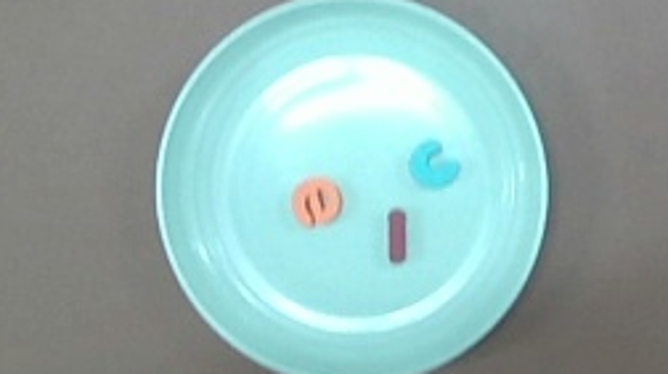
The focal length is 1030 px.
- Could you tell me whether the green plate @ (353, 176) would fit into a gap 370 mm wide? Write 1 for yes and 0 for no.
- 1
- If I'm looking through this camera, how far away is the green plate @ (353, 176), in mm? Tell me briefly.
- It's about 536 mm away.
